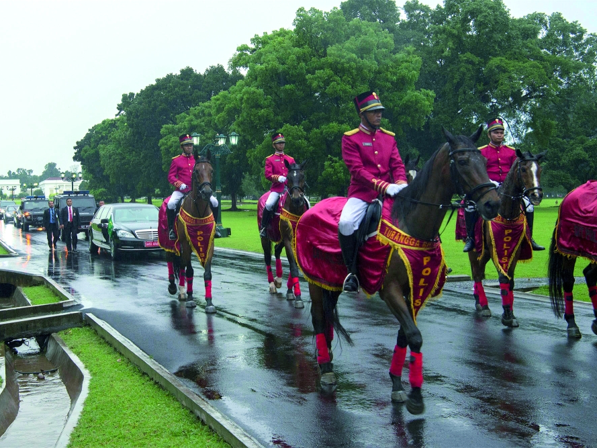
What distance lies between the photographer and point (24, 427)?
6.61m

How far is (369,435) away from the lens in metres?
5.46

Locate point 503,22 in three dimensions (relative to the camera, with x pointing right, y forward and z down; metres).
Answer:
(15.56, 49.87, -15.25)

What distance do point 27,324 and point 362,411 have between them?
607 centimetres

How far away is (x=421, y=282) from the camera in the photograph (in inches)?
249

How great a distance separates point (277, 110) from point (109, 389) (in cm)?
4100

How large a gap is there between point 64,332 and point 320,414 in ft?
18.5

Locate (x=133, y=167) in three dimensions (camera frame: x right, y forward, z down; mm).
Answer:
(-18263, 72486, -6235)

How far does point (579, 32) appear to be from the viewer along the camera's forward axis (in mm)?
60200

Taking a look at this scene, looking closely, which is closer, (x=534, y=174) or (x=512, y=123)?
(x=534, y=174)

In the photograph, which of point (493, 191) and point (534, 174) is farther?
point (534, 174)

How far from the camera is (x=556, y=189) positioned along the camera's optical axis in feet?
252

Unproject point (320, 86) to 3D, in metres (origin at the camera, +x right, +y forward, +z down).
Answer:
(1.48, 43.79, -9.17)

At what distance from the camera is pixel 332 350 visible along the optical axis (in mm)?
8183

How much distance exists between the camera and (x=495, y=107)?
51.0m

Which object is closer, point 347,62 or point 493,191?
point 493,191

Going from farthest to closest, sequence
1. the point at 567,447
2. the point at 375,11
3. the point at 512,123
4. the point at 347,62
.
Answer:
the point at 375,11 → the point at 512,123 → the point at 347,62 → the point at 567,447

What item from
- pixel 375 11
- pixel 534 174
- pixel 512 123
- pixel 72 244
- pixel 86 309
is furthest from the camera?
pixel 375 11

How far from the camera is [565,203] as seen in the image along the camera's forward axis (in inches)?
370

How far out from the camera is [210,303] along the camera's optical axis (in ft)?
38.2

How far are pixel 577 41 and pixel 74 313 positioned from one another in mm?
60649

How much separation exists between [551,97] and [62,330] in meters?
46.6

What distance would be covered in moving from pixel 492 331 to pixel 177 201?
681 centimetres
